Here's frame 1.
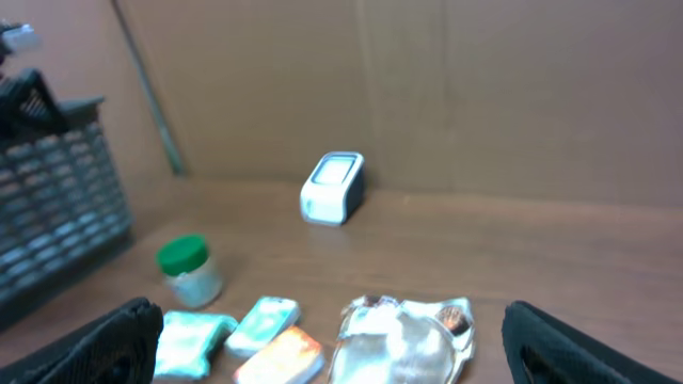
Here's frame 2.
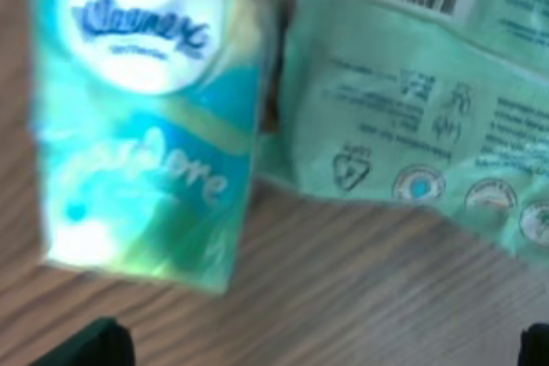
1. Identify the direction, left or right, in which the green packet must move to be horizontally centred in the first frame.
Right
